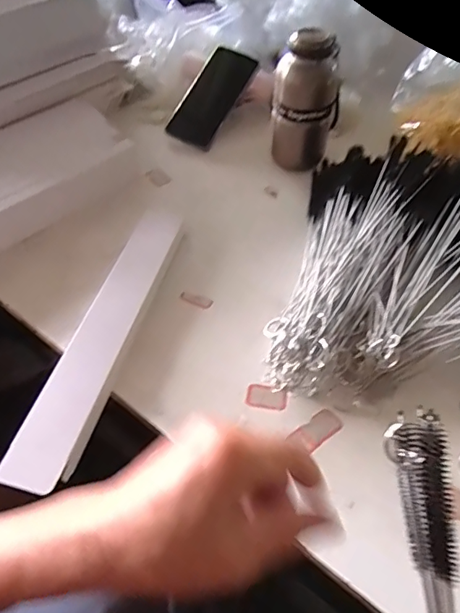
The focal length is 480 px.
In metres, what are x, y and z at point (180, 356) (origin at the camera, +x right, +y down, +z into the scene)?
(-0.049, 0.049, 0.476)

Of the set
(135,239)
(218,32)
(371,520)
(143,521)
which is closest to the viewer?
(143,521)

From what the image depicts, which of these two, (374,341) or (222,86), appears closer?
(374,341)

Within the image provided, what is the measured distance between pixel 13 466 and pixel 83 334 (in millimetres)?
133

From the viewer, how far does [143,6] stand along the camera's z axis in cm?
73.0

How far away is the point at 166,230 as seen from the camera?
0.551 metres

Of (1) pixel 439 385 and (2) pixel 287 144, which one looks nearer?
(1) pixel 439 385

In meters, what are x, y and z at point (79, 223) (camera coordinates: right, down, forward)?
(-0.183, -0.101, 0.585)

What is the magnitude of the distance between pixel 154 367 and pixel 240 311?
10.9 centimetres

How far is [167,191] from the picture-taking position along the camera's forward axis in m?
0.631

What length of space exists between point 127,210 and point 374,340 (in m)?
0.340

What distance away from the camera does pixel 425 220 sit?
1.654 ft

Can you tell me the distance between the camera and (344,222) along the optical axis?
52.6 centimetres

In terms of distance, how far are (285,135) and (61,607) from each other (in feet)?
1.813

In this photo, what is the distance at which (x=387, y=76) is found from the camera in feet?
2.572

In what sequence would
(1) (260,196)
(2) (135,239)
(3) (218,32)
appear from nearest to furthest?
(2) (135,239) < (1) (260,196) < (3) (218,32)

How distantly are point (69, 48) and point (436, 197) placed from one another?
516 mm

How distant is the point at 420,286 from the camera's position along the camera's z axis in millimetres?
467

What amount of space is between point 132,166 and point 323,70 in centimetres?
26.2

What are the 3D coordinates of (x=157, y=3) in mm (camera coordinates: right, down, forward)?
(-111, -465, 738)

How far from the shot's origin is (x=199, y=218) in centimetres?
57.3

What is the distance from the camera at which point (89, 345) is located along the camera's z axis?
1.502ft

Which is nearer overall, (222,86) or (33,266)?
(33,266)
